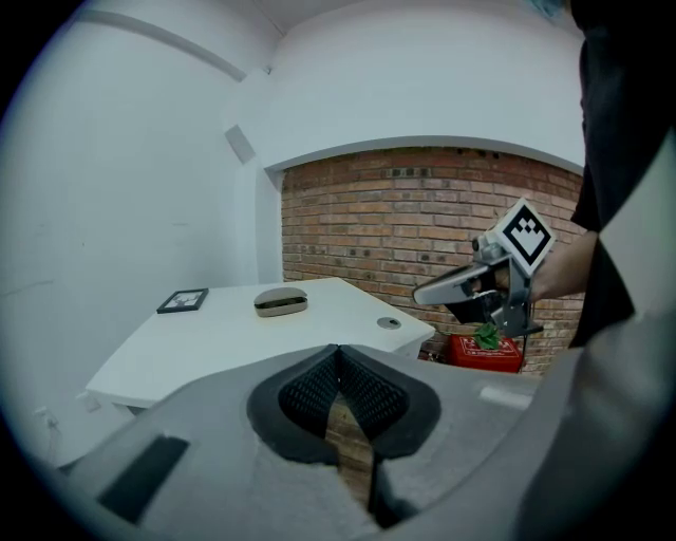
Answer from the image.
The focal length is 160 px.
Q1. What's the depth of the spot at (269, 276) in this frame?
A1. 100.5 centimeters

Q2. Give me the range from the camera to the case near (280, 300).
A2. 45.5 centimeters

Q3. How far away does the spot at (373, 179) sit from the point where this was shot?
A3. 74.9 centimeters

Q4. From this vantage point, how far off is the spot at (452, 190)?
A4. 60.9 centimeters

Q5. Is the spot at (383, 245) less than 100 centimeters away from where the picture was taken? Write 1 for yes and 0 for no.
A5. 1

Q6. Which of the two, the spot at (362, 355) or the spot at (326, 164), is further from the camera?
A6. The spot at (326, 164)

Q7. Quick one: depth of the spot at (414, 130)?
A7. 50.0 centimeters

